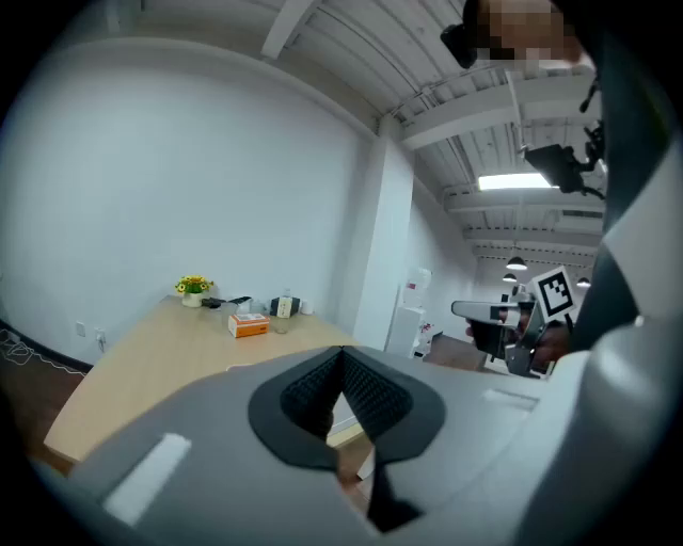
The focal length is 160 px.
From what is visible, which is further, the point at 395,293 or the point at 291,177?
the point at 395,293

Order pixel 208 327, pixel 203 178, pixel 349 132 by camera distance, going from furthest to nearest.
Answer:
pixel 349 132
pixel 203 178
pixel 208 327

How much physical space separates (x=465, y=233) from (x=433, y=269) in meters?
2.530

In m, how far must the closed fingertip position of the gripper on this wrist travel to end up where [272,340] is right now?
0.644

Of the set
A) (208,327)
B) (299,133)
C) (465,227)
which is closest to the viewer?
(208,327)

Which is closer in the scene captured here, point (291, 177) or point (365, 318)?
point (291, 177)

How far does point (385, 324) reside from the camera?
5.220ft

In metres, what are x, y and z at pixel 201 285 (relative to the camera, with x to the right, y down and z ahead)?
(-0.747, 0.072, 0.697)

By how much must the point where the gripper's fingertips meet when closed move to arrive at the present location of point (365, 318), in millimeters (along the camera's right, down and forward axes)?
(204, 365, 1291)

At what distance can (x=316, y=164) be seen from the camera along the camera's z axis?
1207 mm

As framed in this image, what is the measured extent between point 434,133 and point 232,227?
210.9 cm

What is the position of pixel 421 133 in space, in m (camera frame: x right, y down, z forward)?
(0.865, -1.510, 1.334)

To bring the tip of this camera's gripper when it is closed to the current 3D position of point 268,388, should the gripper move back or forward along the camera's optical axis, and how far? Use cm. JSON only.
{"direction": "back", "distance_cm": 5.2}

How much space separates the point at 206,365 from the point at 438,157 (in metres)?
3.490

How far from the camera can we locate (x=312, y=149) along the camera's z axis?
1.159 meters

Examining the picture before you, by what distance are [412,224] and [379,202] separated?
1345mm

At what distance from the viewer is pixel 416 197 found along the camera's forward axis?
8.127 ft

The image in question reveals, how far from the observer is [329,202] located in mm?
1337

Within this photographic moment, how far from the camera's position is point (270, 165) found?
3.225 ft

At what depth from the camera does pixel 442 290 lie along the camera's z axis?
11.527 ft

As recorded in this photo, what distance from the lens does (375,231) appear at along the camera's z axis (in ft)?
4.509

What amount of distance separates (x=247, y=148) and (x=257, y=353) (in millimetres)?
1243

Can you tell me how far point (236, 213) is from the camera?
90.3 cm

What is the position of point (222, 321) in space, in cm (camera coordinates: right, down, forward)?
(-54.0, 22.6, 61.6)

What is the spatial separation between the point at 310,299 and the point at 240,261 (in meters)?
0.618

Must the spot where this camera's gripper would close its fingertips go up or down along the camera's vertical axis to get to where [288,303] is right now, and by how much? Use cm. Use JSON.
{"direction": "down", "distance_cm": 9.6}

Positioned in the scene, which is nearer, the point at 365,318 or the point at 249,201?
the point at 249,201
